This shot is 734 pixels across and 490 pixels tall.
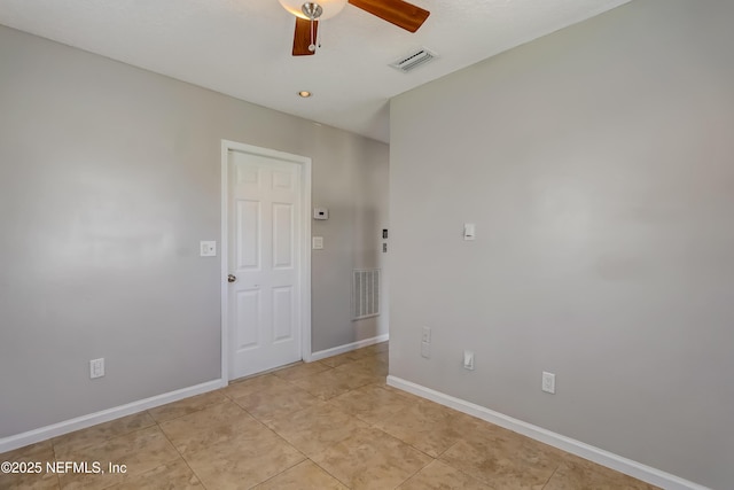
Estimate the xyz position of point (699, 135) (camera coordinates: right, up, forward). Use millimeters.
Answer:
(1532, 503, 1597)

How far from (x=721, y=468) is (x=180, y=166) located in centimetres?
357

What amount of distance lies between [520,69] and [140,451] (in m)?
3.22

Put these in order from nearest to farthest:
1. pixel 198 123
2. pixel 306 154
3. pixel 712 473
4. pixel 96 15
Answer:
pixel 712 473, pixel 96 15, pixel 198 123, pixel 306 154

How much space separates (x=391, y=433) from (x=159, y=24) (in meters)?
2.77

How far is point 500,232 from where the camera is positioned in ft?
7.41

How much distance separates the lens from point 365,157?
3.95m

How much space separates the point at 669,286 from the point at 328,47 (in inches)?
89.1

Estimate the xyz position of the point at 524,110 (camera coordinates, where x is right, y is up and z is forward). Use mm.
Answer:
(982, 836, 2154)

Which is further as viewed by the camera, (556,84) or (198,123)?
(198,123)

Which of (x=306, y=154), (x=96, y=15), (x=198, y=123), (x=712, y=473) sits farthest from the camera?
(x=306, y=154)

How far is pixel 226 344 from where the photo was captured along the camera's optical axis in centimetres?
290

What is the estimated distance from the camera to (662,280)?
5.55 feet

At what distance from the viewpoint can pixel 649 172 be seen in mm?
1719

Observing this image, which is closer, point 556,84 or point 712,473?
point 712,473

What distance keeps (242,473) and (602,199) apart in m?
2.40

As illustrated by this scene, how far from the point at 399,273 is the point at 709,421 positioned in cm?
191

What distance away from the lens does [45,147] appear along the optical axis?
209 cm

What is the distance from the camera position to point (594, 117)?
1882 millimetres

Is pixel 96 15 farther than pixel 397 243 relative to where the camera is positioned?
No

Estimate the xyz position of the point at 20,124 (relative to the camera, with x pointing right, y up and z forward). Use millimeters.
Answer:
(-2021, 702, 2016)

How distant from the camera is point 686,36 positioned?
1623mm

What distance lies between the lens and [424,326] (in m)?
2.69
